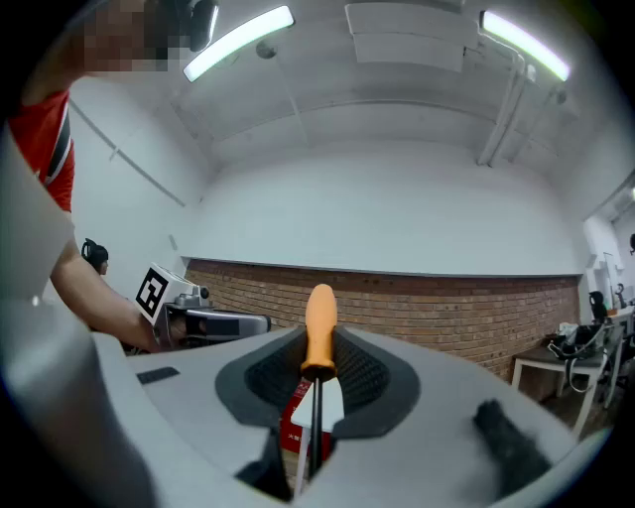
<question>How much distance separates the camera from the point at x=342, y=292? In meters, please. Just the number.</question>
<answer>1.15</answer>
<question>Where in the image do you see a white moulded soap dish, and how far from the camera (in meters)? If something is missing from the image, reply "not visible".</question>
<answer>not visible</answer>
